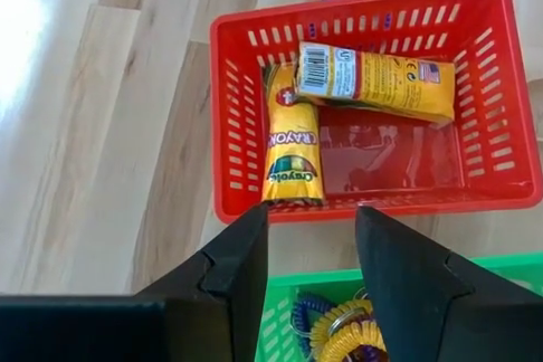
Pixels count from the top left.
I need to center on the red basket at (498, 172). Shift left or right?
1. right 2. left

1. right

What's the remaining forward stroke to the red basket at (498, 172)?
1. 3 inches 2. 6 inches

1. 3 inches

